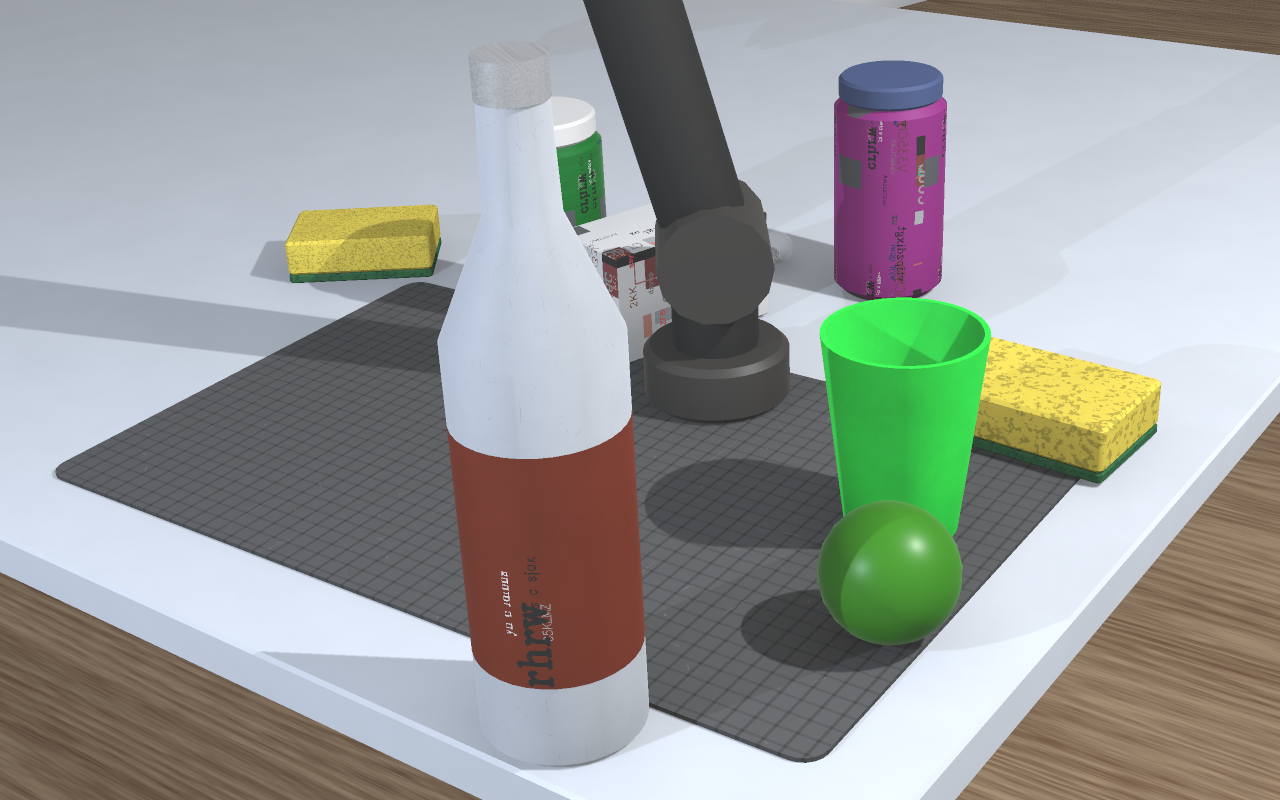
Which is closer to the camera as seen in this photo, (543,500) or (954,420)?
(543,500)

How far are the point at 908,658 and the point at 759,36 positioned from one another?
109.2 cm

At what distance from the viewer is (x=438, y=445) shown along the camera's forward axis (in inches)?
39.84

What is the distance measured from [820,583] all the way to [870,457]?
0.283 feet

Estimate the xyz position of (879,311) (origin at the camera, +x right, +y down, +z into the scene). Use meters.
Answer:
(0.124, -0.046, 0.897)

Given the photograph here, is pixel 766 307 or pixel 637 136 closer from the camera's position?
pixel 637 136

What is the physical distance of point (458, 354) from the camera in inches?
26.48

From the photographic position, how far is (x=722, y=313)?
3.252 ft

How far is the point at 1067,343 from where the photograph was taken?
109.7 centimetres

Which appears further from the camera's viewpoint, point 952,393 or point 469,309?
point 952,393

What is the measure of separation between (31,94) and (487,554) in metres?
1.204

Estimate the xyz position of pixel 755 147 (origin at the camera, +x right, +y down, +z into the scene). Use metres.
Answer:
(0.097, -0.213, 1.467)

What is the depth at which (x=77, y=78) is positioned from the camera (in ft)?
5.785

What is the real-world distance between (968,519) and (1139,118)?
0.699 metres

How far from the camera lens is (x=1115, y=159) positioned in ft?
4.581

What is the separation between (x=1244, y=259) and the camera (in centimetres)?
120.3

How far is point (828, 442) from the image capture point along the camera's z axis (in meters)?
0.992
